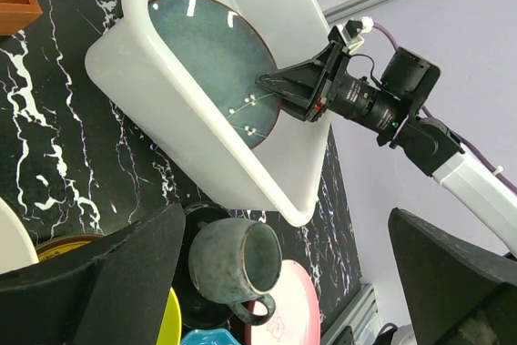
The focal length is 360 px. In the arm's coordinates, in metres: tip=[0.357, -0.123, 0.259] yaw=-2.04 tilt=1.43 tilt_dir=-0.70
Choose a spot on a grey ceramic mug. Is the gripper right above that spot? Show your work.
Grey ceramic mug: pixel (235, 253)
Spot straight below the gripper: (8, 262)
Offset right in the picture: about 0.162 m
Offset up in the picture: about 0.030 m
Picture right, in the arm's axes = (cos(yaw), sin(yaw)) = (cos(-2.04), sin(-2.04)) = (-0.452, -0.892)
Picture up, in the arm's axes = (-sin(yaw), cos(yaw)) = (0.892, -0.452)
Move = offset right * picture right + offset up * picture up = 0.162 * (-0.452, -0.892) + 0.030 * (0.892, -0.452) = (-0.046, -0.158) m
Target = tip + move = (0.357, -0.123) + (-0.046, -0.158) = (0.311, -0.281) m
Distance to move = sqrt((-0.046)^2 + (-0.158)^2) = 0.165 m
Lined up (within 0.02 m)? 0.165 >= 0.02, so no
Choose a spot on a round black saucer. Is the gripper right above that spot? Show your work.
Round black saucer: pixel (201, 312)
Spot straight below the gripper: (8, 262)
Offset right in the picture: about 0.196 m
Offset up in the picture: about -0.025 m
Picture right, in the arm's axes = (cos(yaw), sin(yaw)) = (cos(-2.04), sin(-2.04)) = (-0.452, -0.892)
Picture up, in the arm's axes = (-sin(yaw), cos(yaw)) = (0.892, -0.452)
Move = offset right * picture right + offset up * picture up = 0.196 * (-0.452, -0.892) + (-0.025) * (0.892, -0.452) = (-0.111, -0.164) m
Target = tip + move = (0.357, -0.123) + (-0.111, -0.164) = (0.246, -0.287) m
Distance to move = sqrt((-0.111)^2 + (-0.164)^2) = 0.198 m
Lined up (within 0.02 m)? 0.198 >= 0.02, so no
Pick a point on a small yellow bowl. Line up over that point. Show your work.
Small yellow bowl: pixel (170, 329)
Spot straight below the gripper: (8, 262)
Offset right in the picture: about 0.125 m
Offset up in the picture: about -0.043 m
Picture right, in the arm's axes = (cos(yaw), sin(yaw)) = (cos(-2.04), sin(-2.04)) = (-0.452, -0.892)
Picture up, in the arm's axes = (-sin(yaw), cos(yaw)) = (0.892, -0.452)
Move = offset right * picture right + offset up * picture up = 0.125 * (-0.452, -0.892) + (-0.043) * (0.892, -0.452) = (-0.095, -0.092) m
Target = tip + move = (0.357, -0.123) + (-0.095, -0.092) = (0.262, -0.215) m
Distance to move = sqrt((-0.095)^2 + (-0.092)^2) = 0.132 m
Lined up before the move (within 0.02 m)? 0.132 >= 0.02, so no
